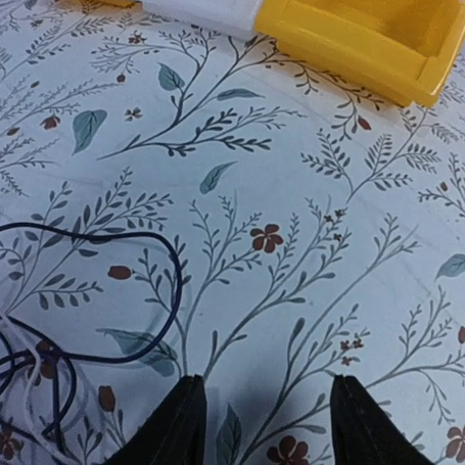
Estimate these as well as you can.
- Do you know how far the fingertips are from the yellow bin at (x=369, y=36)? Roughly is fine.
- 188 mm
